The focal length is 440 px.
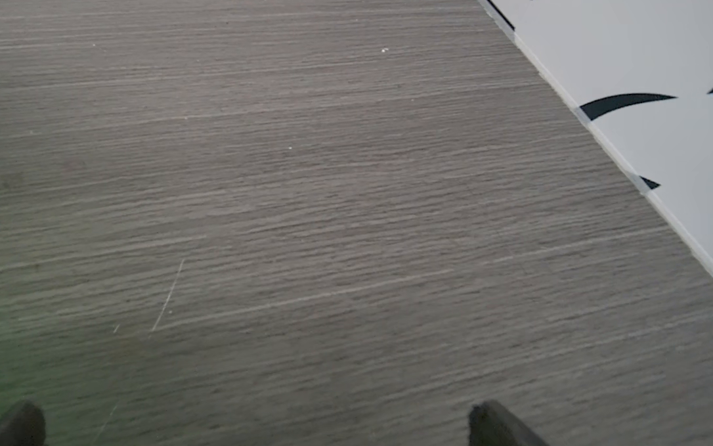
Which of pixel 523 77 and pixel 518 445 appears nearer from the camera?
pixel 518 445

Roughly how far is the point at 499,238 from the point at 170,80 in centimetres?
18.1

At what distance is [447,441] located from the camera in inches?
6.52

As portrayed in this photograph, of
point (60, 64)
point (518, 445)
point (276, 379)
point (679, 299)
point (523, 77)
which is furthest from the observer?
point (523, 77)

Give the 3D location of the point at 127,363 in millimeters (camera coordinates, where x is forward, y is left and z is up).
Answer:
(144, 79, -45)

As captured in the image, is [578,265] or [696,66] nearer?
[578,265]

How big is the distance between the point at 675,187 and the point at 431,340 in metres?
0.226

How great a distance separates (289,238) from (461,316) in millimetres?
74

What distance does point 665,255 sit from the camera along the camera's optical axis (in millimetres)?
244

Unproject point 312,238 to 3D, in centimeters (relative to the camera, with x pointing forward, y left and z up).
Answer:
(19.2, 2.1, -0.6)

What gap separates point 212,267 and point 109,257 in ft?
0.132

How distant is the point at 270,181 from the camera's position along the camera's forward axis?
0.660 feet

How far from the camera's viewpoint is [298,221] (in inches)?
7.67

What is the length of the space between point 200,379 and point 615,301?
177mm

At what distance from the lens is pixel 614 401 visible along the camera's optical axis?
0.194 meters

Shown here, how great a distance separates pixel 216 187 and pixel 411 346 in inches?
3.96

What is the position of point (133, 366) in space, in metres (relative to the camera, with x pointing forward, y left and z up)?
(0.144, 0.077, -0.046)

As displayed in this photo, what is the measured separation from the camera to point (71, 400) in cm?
13.2

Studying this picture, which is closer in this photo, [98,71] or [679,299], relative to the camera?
[98,71]

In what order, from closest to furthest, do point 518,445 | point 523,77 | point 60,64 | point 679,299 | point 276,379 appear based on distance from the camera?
point 518,445, point 276,379, point 60,64, point 679,299, point 523,77

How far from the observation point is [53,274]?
14.9cm

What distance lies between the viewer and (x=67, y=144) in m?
0.179

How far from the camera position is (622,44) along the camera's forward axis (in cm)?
33.1
